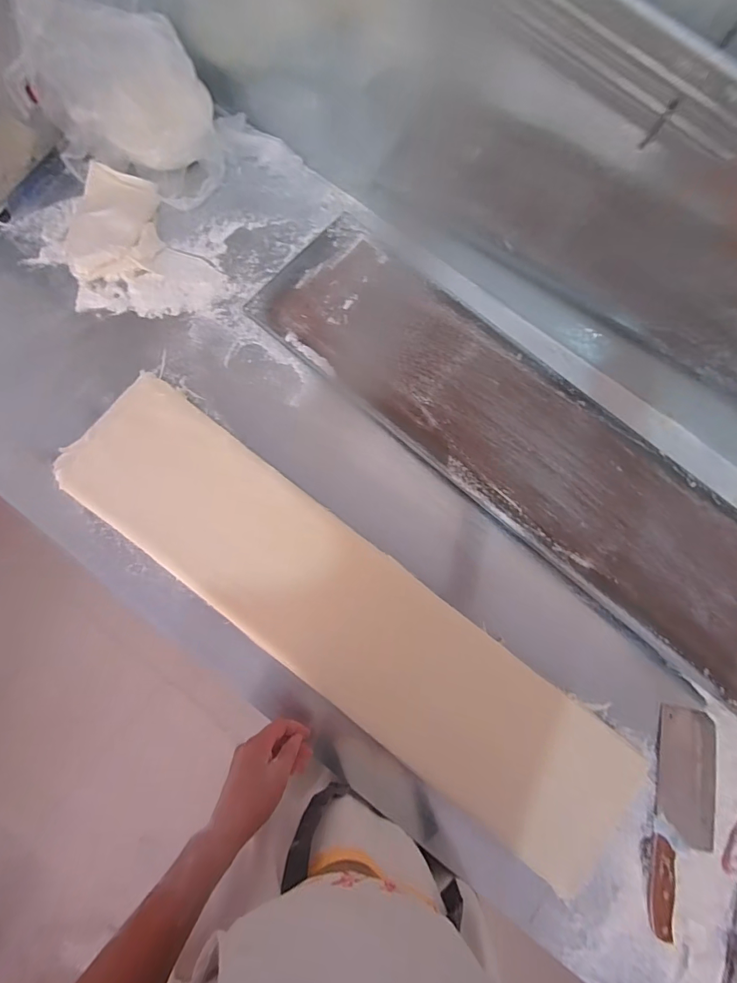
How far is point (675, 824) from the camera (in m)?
0.61
